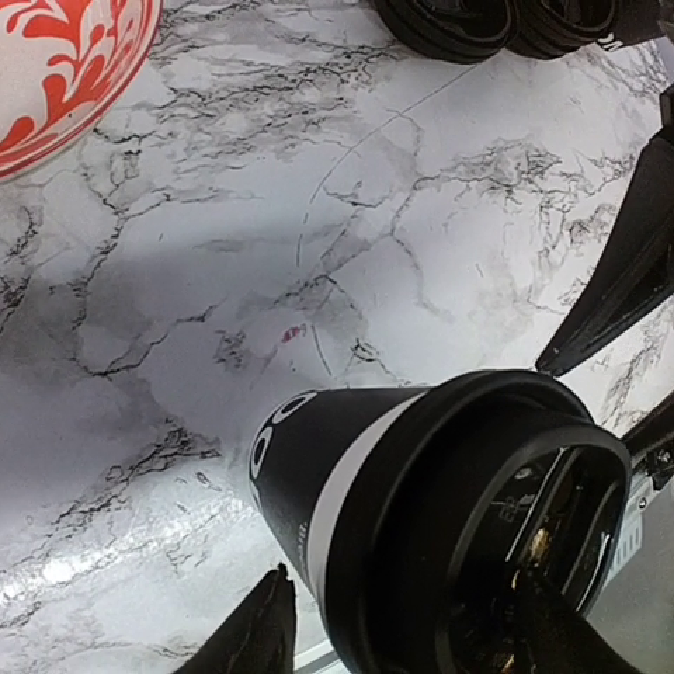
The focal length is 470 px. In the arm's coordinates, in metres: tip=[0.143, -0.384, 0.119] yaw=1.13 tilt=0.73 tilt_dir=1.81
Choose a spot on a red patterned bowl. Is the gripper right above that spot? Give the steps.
Red patterned bowl: at (32, 69)
Going straight down, the gripper lands at: (404, 593)
Offset right in the picture ≈ -0.097 m
Offset up in the picture ≈ 0.157 m
Picture right, in the arm's axes = (cos(yaw), sin(yaw)) = (cos(1.13), sin(1.13)) = (0.427, 0.904)
Picture up, in the arm's axes = (-sin(yaw), cos(yaw)) = (-0.904, 0.427)
Move = offset right × picture right + offset up × picture up = -0.097 × (0.427, 0.904) + 0.157 × (-0.904, 0.427) = (-0.183, -0.021) m
Target = tip + move = (0.143, -0.384) + (-0.183, -0.021) = (-0.040, -0.405) m
Distance to move = √((-0.183)² + (-0.021)²) = 0.184 m
Lined up (within 0.02 m)? 0.184 ≥ 0.02, so no
